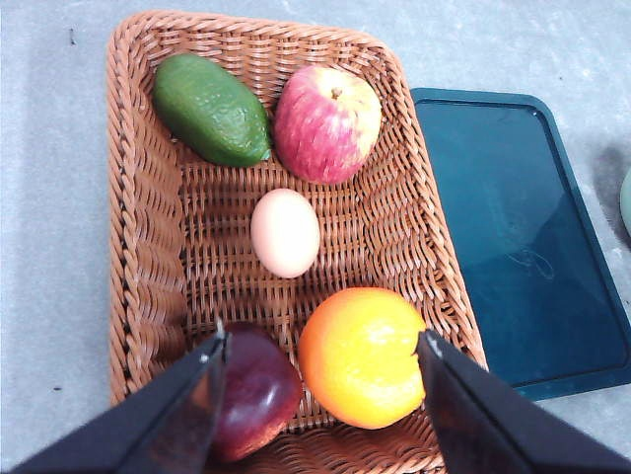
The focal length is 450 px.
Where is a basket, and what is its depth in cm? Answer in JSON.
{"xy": [149, 248], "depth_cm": 24.8}
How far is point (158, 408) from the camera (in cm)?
8.6
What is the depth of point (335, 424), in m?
0.28
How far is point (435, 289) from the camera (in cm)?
28.3
